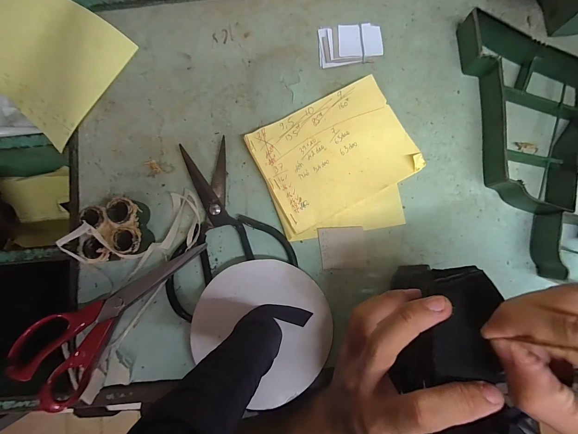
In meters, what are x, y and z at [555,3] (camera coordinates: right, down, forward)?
(0.278, -0.223, 0.285)

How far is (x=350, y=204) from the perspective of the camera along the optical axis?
0.915ft

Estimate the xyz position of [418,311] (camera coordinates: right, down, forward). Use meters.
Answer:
(0.077, 0.056, 0.161)

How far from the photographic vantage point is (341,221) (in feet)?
0.93

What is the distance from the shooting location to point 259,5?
31.0 centimetres

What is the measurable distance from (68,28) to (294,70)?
0.27m

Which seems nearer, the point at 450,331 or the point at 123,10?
the point at 450,331

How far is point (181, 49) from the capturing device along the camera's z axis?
305mm

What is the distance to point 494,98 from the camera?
275 mm

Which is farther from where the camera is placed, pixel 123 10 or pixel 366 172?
pixel 123 10

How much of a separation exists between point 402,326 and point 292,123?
215 mm

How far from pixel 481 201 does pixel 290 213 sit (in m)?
0.20

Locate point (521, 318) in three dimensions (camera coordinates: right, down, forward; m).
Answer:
(0.111, 0.048, 0.130)

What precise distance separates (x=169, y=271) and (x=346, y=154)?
0.709 ft

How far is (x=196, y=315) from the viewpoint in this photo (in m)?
0.27

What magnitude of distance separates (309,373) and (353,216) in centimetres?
16.1

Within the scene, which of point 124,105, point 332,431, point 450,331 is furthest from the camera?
point 124,105

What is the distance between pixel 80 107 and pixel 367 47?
12.69 inches

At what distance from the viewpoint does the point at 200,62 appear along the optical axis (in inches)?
11.99

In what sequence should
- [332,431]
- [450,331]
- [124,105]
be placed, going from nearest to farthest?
[450,331]
[332,431]
[124,105]

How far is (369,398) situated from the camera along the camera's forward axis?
0.18 metres

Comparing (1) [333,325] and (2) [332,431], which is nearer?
(2) [332,431]

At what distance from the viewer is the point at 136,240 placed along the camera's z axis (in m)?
0.26
